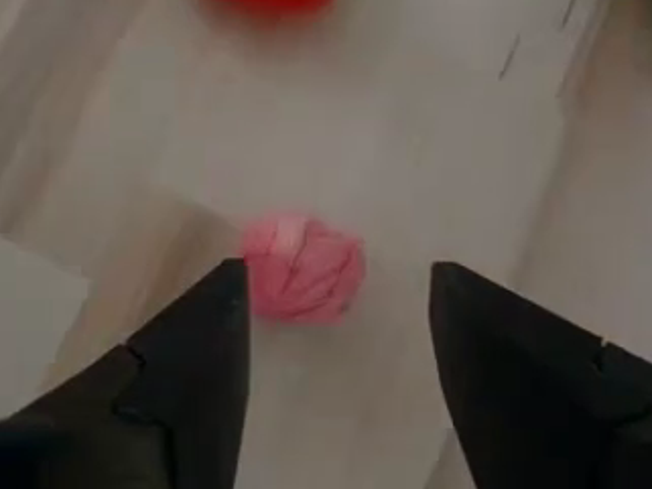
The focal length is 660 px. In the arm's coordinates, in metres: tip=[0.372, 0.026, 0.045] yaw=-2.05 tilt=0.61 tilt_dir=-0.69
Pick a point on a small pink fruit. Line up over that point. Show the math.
Small pink fruit: at (301, 268)
Going straight down, the gripper lands at: (304, 308)
Offset right in the picture ≈ -0.001 m
Offset up in the picture ≈ 0.008 m
Picture right, in the arm's axes = (cos(yaw), sin(yaw)) = (cos(-2.05), sin(-2.05)) = (-0.461, -0.887)
Picture up, in the arm's axes = (-sin(yaw), cos(yaw)) = (0.887, -0.461)
Move = offset right · picture right + offset up · picture up = -0.001 · (-0.461, -0.887) + 0.008 · (0.887, -0.461) = (0.008, -0.003) m
Goal = tip + move = (0.372, 0.026) + (0.008, -0.003) = (0.380, 0.023) m
Distance to move = √(0.008² + (-0.003)²) = 0.009 m
Lined up to begin with (within 0.02 m)? 0.009 < 0.02, so yes
